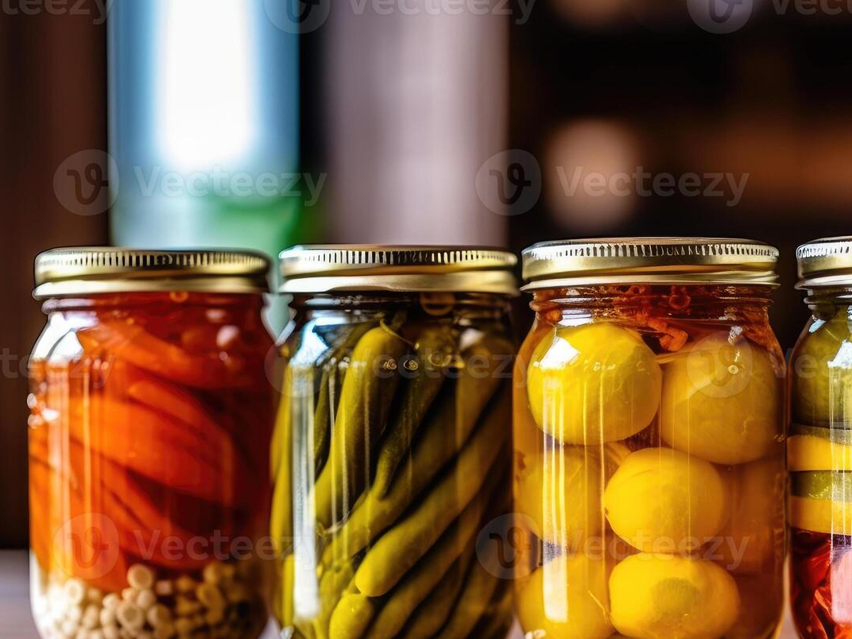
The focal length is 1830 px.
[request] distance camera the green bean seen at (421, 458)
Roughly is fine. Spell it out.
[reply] fifty-four centimetres
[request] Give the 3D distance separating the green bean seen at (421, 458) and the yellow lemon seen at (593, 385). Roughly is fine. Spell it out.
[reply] six centimetres
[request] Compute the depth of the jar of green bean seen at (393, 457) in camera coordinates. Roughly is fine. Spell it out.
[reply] fifty-four centimetres
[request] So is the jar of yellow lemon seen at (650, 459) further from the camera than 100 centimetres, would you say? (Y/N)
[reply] N
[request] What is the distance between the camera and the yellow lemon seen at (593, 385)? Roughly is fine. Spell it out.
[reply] fifty-two centimetres
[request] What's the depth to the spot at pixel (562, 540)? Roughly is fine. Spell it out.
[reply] fifty-three centimetres
